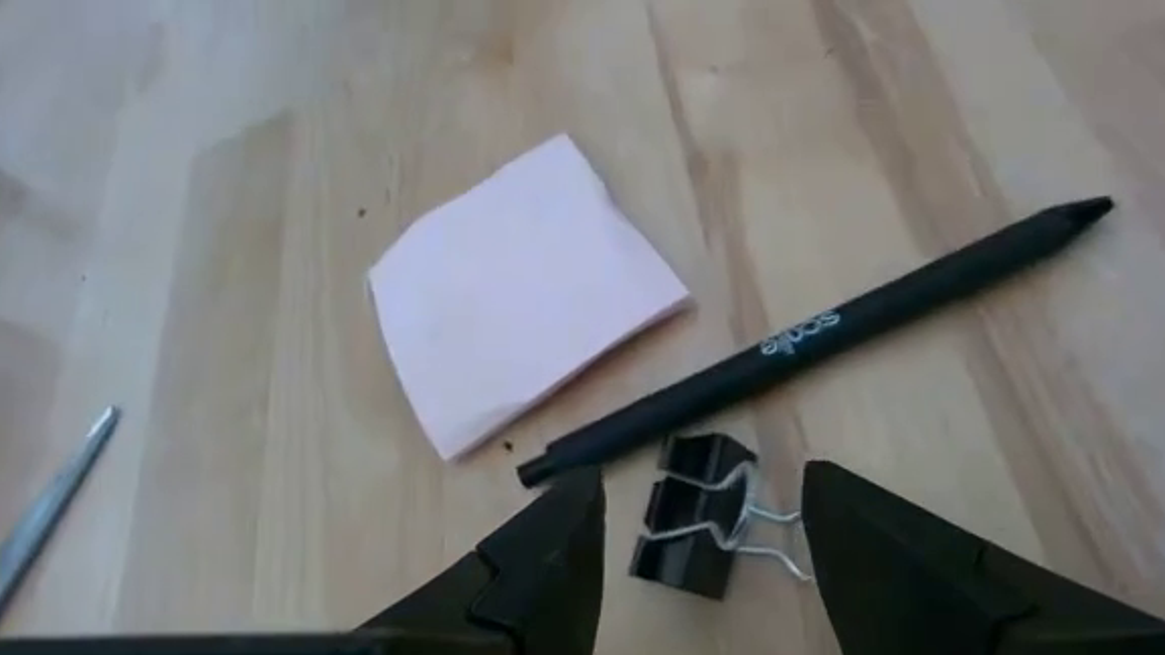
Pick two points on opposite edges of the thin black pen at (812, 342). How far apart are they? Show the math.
Physical size ~ 14.5 cm
Edge pixels: (521, 478), (1113, 203)
Apparent size = sqrt((1113 - 521)**2 + (478 - 203)**2) = 653 px
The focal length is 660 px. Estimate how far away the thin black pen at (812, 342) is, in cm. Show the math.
Depth = focal length * physical size / apparent size = 660 * 14.5 / 653 = 14.7 cm
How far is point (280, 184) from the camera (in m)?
0.235
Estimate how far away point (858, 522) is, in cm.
8.4
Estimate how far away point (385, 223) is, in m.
0.211
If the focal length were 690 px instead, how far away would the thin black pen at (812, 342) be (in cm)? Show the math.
Depth = focal length * physical size / apparent size = 690 * 14.5 / 653 = 15.3 cm
